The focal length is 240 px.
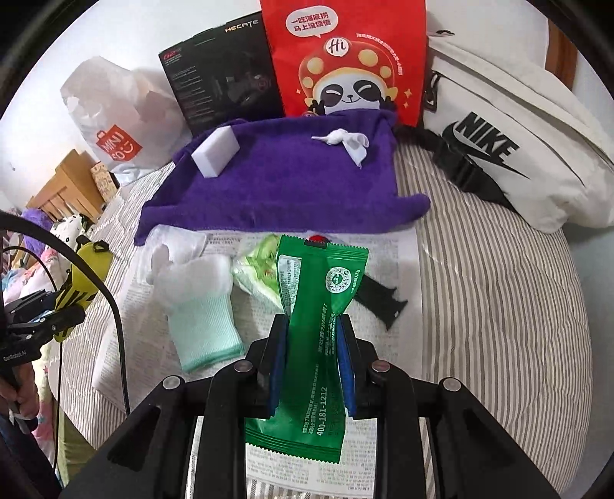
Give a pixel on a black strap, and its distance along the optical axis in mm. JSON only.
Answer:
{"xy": [380, 299], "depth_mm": 205}

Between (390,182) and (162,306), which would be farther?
(390,182)

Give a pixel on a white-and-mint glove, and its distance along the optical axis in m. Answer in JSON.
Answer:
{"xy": [196, 303], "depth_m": 0.202}

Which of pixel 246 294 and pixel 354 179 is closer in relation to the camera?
pixel 246 294

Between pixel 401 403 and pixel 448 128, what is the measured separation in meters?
0.35

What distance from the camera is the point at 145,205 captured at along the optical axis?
279 mm

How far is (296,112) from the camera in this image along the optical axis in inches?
13.58

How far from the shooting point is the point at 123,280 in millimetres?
269

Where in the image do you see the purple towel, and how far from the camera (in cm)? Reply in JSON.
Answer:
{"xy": [284, 184], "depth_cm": 29.9}

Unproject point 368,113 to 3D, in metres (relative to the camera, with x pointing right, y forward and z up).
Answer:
(0.085, 0.301, 0.222)

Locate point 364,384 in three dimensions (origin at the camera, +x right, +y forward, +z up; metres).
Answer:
(0.018, 0.072, -0.042)

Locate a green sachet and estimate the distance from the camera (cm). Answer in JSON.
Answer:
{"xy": [311, 346], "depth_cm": 11.4}

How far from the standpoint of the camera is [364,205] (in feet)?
0.72

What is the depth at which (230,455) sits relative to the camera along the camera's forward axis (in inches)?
1.61

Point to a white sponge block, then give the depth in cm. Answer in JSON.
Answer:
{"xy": [216, 152], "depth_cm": 31.8}

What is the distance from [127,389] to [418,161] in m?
0.49

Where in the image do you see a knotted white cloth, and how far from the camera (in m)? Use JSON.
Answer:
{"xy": [345, 142], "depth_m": 0.319}

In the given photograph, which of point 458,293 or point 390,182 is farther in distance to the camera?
point 390,182

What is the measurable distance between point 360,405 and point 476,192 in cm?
31.7

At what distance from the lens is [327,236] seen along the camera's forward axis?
25.0 cm

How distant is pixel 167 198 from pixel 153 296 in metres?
0.15

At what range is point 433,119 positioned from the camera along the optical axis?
0.28m

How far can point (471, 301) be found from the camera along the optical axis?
190mm
